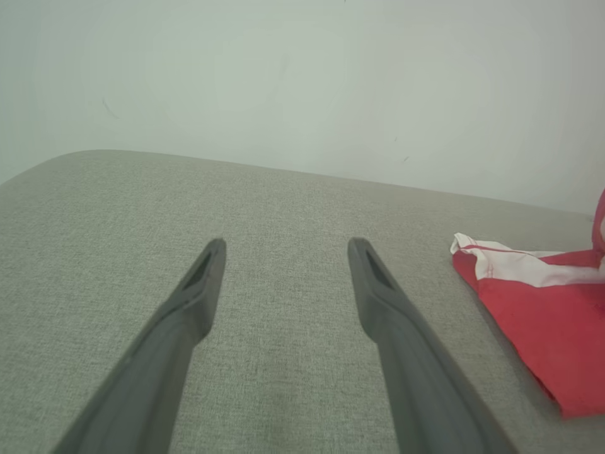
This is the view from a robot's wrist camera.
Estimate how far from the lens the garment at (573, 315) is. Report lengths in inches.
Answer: I'd estimate 9.8 in.
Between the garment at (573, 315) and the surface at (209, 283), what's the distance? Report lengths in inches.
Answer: Looks like 11.5 in.
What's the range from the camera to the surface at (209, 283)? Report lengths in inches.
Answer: 3.5 in, roughly.
